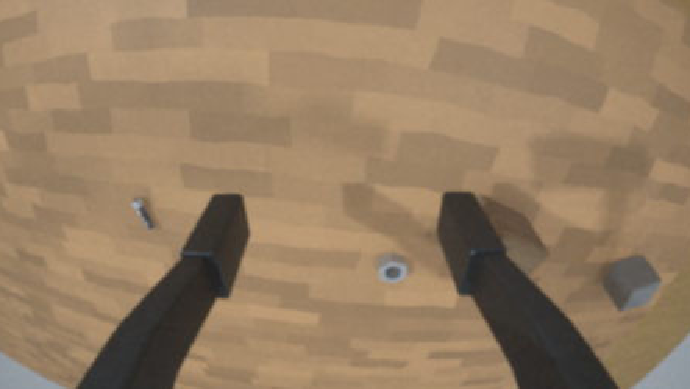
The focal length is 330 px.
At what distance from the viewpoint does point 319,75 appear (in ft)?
0.463

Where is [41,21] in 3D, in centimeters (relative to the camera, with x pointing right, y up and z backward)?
(-17.2, 9.7, -11.5)

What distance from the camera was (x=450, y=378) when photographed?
0.290 meters

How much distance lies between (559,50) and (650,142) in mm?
102

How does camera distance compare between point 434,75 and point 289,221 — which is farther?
point 289,221

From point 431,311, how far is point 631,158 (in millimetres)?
175

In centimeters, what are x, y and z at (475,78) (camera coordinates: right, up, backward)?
(6.0, 5.3, -14.0)

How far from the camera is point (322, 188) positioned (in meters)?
0.172

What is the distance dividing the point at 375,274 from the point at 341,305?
0.126ft

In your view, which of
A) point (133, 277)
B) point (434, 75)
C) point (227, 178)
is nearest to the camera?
point (434, 75)

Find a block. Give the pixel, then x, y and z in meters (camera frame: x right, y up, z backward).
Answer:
(631, 283), at (0.217, -0.068, -0.182)

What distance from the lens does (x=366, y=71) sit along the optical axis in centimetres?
14.0

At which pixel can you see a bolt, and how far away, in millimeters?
[144,213], 177 millimeters

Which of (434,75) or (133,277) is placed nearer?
(434,75)

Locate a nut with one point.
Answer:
[392, 272]

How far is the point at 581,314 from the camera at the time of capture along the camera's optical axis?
24.2cm

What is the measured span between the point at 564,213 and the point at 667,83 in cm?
11.2

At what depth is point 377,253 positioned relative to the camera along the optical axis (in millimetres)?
196

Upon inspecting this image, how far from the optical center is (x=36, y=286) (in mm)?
242

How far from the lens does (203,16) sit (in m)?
0.125
